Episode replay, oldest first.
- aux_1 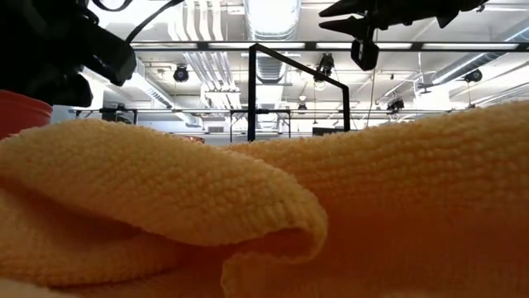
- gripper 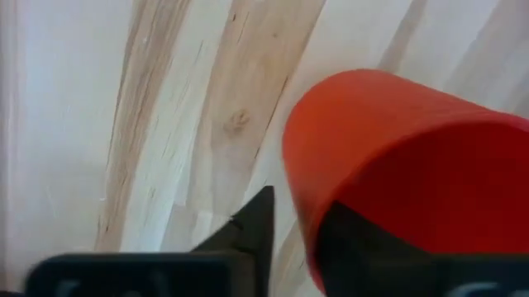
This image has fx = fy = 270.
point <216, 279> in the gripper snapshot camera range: 3.6 centimeters
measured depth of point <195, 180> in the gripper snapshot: 19.7 centimeters
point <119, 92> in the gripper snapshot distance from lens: 16.1 centimeters
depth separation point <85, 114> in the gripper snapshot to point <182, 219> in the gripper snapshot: 4.8 centimeters
